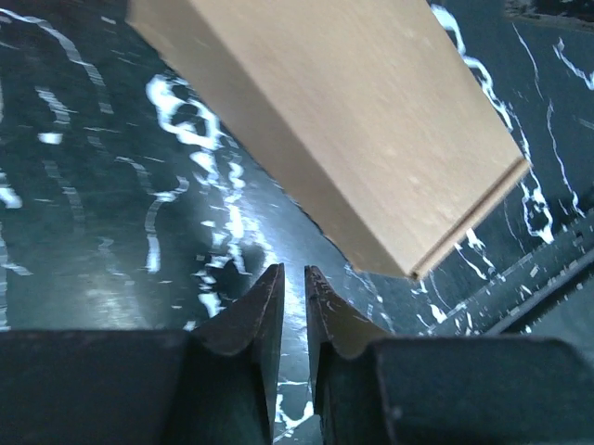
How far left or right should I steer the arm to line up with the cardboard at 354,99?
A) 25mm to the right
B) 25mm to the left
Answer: A
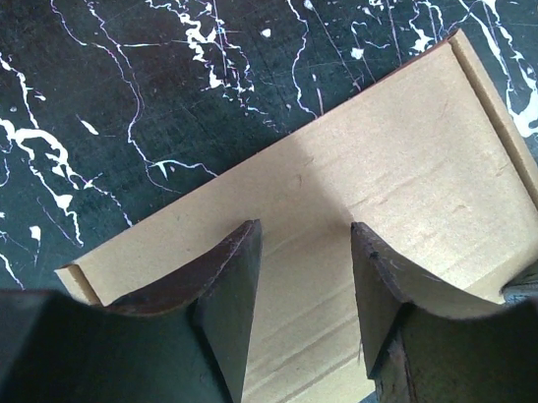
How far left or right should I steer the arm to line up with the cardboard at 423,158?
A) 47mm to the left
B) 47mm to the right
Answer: B
